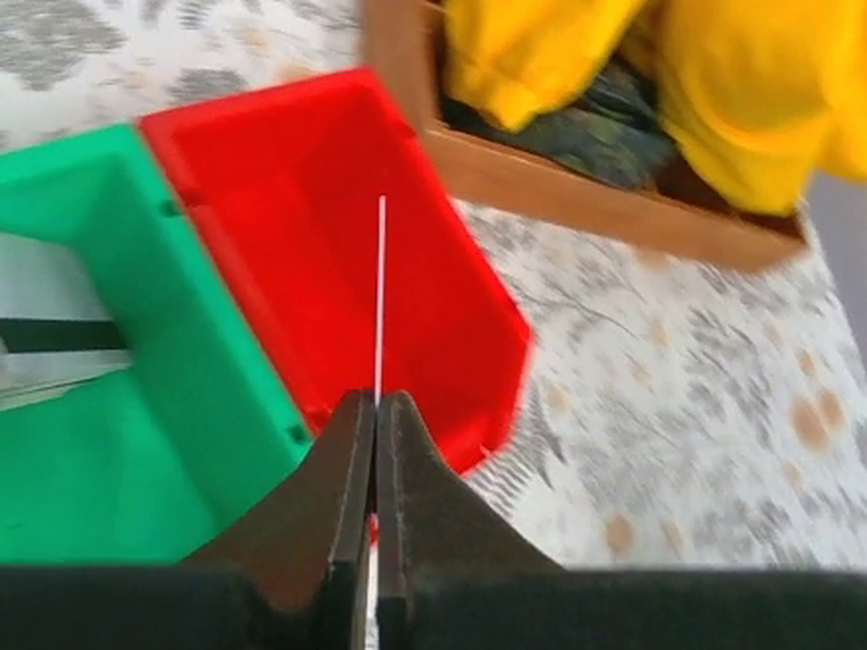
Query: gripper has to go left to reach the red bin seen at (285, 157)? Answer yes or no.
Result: yes
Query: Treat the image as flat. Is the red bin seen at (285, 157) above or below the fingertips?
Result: above
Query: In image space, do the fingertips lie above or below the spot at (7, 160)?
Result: below
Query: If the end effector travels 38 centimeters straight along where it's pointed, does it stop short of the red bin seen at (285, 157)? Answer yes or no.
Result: no
